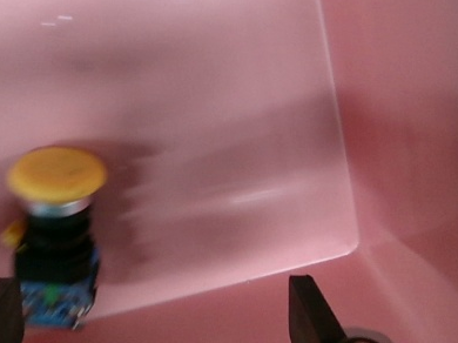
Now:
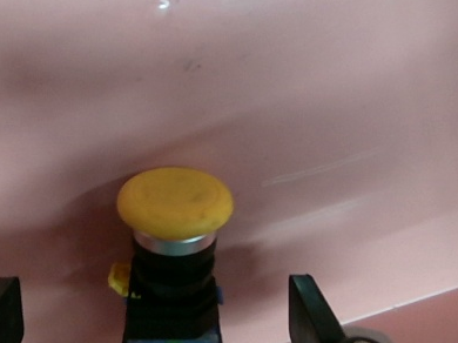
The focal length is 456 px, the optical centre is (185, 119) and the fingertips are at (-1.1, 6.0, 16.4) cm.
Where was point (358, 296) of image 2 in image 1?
[220, 269]
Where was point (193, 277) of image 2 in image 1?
[68, 236]
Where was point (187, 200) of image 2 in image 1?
[65, 172]
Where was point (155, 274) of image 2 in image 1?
[37, 230]
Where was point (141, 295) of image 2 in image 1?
[28, 247]
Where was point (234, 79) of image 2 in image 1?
[116, 80]
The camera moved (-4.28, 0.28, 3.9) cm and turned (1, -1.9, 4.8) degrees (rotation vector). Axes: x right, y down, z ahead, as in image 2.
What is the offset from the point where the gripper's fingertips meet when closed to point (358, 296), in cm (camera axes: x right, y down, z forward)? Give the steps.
Same point in image 1: (220, 269)
Lens distortion: small
With the camera's turn undone = (220, 269) rotated by (-1, 1.9, -4.8) degrees = (248, 274)
Parallax in x = 248 − 358 = -110 px
Pixels from centre = 248 − 185 = 63 px
Depth = (focal length × move right − pixels from centre × move ahead) / parallax = (456 × (-4.28) − 63 × 3.9) / (-110) = (-1951.68 − 245.7) / (-110) = -2197.38 / (-110) = 20.0 cm
Right of the camera ≈ 7.7 cm
Down from the camera ≈ 7.9 cm
From the fingertips = (right, down, depth) − fingertips = (7.7, 7.9, 20.0) − (-1.1, 6.0, 16.4) = (8.8, 1.9, 3.6) cm
Between the fingers? no
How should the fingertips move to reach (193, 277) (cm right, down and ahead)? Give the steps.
Same point in image 1: (68, 236)
Lens distortion: small
With the camera's turn undone = (68, 236) rotated by (-1, 1.9, -4.8) degrees = (94, 252)
Parallax in x = 94 − 193 = -99 px
Pixels from centre = 94 − 185 = -91 px
Depth = (focal length × move right − pixels from centre × move ahead) / parallax = (456 × (-4.28) − (-91) × 3.9) / (-99) = (-1951.68 − (-354.9)) / (-99) = -1596.78 / (-99) = 16.1 cm
Right of the camera = (x − centre x) × depth / focal length = (193 − 185) × 16.1 / 456 = 0.3 cm
Down from the camera = (y − centre y) × depth / focal length = (277 − 119) × 16.1 / 456 = 5.6 cm
From the fingertips = (right, down, depth) − fingertips = (0.3, 5.6, 16.1) − (-1.1, 6.0, 16.4) = (1.4, -0.4, -0.3) cm
Between the fingers? yes
